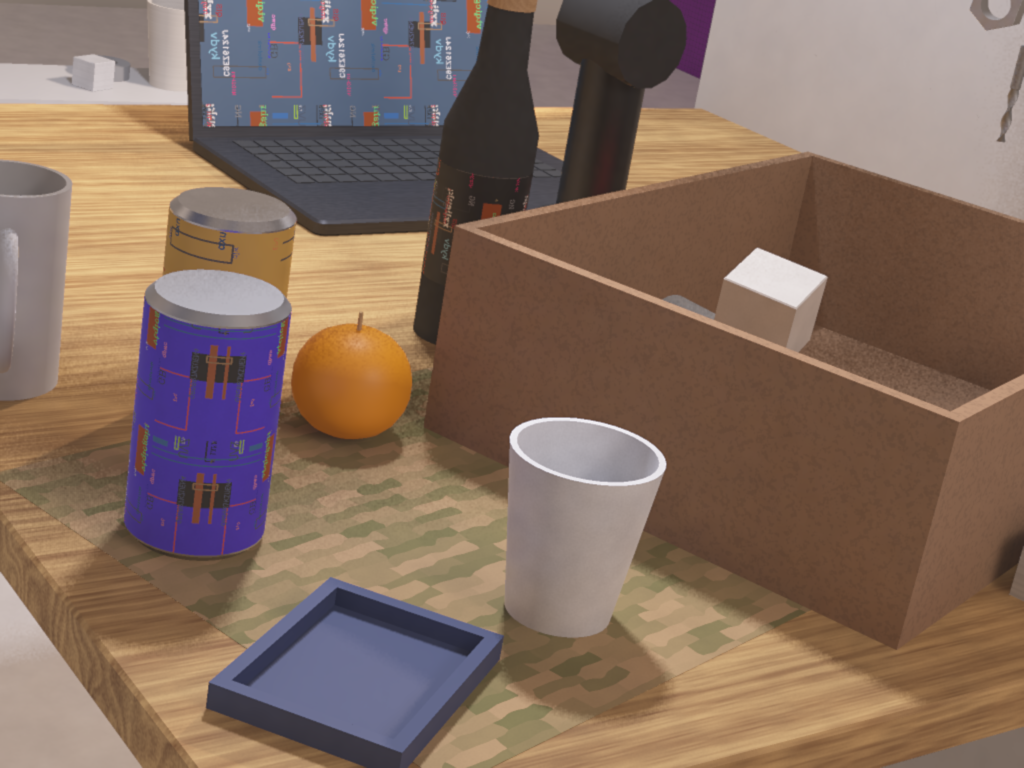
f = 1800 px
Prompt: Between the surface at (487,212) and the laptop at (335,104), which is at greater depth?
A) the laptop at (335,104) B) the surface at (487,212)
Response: A)

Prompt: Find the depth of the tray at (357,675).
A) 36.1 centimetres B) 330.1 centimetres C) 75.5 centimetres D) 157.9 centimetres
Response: C)

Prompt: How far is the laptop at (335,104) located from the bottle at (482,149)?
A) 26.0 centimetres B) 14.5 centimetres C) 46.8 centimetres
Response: C)

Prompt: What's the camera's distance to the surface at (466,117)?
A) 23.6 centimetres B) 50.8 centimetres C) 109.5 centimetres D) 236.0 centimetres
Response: C)

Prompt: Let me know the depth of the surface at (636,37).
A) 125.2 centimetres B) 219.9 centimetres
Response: A)

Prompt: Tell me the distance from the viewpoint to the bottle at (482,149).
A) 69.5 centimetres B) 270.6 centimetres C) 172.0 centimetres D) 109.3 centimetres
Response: D)

